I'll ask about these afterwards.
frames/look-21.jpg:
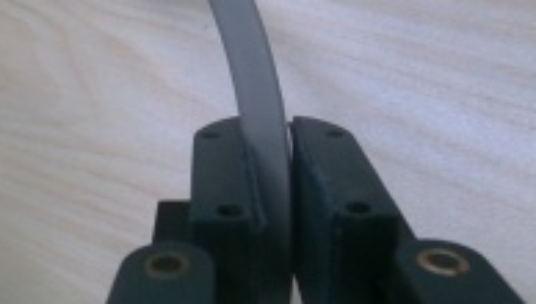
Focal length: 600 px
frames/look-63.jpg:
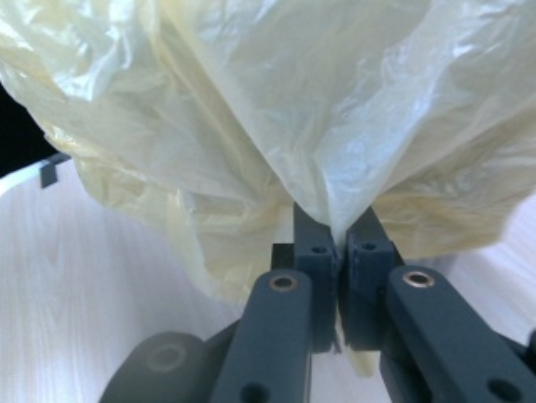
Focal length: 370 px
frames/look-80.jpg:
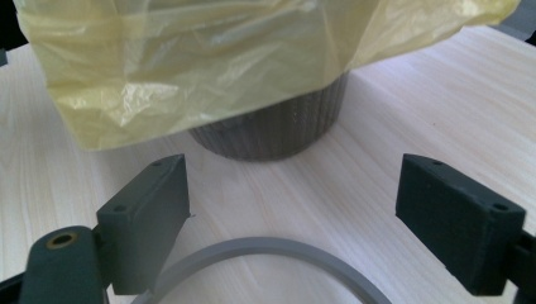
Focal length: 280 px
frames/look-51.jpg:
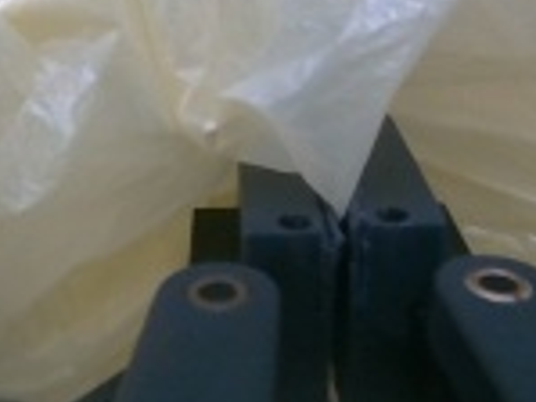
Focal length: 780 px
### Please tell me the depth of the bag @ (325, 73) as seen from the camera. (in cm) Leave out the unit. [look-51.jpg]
9.3

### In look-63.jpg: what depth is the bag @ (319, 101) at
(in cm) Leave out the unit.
8.6

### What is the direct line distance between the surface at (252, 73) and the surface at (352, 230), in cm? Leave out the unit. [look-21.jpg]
3.7

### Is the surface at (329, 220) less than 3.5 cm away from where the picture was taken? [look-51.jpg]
No

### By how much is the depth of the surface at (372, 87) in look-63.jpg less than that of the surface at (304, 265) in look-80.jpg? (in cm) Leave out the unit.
11.6

